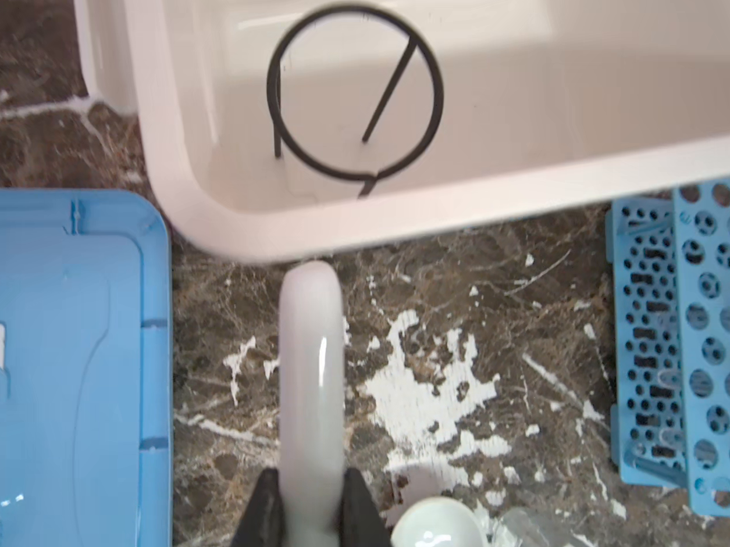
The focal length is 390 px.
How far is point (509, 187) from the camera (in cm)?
13.0
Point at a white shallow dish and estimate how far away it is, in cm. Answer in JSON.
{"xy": [441, 546], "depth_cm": 25.9}
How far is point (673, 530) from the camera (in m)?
0.29
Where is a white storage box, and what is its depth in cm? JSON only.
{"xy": [654, 54], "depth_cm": 24.8}
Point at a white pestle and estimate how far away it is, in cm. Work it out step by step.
Location: (313, 388)
Endpoints: (280, 439), (342, 439)
Size in the image = 342 - 280 = 62 px
True size ≈ 1.2 cm
Depth = focal length * true size / size in the image = 390 * 1.2 / 62 = 7.5 cm
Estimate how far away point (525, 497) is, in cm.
28.3
